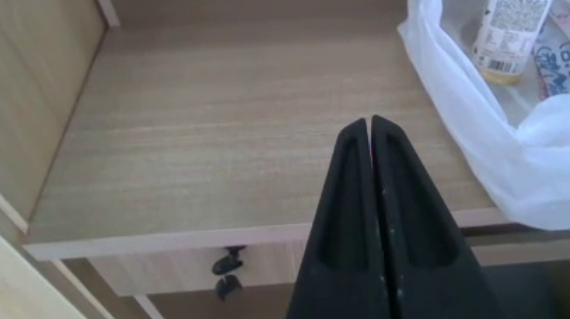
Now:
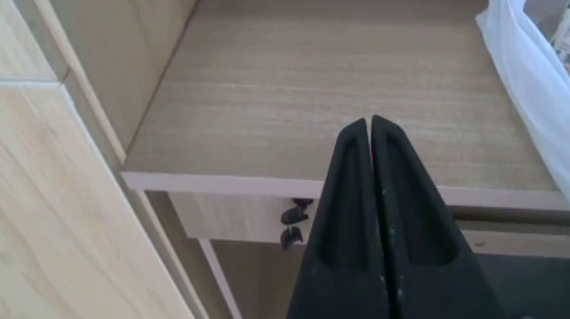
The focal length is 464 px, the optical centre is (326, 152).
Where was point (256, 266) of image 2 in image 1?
[208, 301]
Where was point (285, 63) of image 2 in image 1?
[202, 97]
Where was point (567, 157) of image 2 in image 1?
[498, 175]
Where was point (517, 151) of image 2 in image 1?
[451, 168]
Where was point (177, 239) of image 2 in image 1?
[108, 300]
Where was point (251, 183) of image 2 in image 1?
[173, 239]
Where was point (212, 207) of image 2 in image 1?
[137, 265]
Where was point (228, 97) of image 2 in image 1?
[142, 142]
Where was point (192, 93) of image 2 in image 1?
[101, 142]
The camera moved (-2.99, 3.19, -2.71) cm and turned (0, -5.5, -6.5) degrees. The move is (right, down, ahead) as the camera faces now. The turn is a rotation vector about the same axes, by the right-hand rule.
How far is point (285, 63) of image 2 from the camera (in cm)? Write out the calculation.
Match in image 1: (202, 97)
Lens distortion: small
Corrected for the turn = (202, 97) rotated by (0, 5.5, 6.5) degrees = (255, 87)
Parallax in x = 255 − 285 = -30 px
Pixels from centre = 255 − 326 = -71 px
Depth = (focal length × move right − pixels from centre × move ahead) ÷ parallax = (464 × (-2.99) − (-71) × (-2.71)) ÷ (-30) = (-1387.36 − 192.41) ÷ (-30) = -1579.77 ÷ (-30) = 52.7 cm
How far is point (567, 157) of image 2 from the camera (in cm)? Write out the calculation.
Match in image 1: (498, 175)
Lens distortion: small
Corrected for the turn = (498, 175) rotated by (0, 5.5, 6.5) degrees = (547, 199)
Parallax in y = 199 − 157 = 42 px
Pixels from centre = 199 − 152 = 47 px
Depth = (focal length × move down − pixels from centre × move ahead) ÷ parallax = (464 × 3.19 − 47 × (-2.71)) ÷ 42 = (1480.16 − (-127.37)) ÷ 42 = 1607.53 ÷ 42 = 38.3 cm
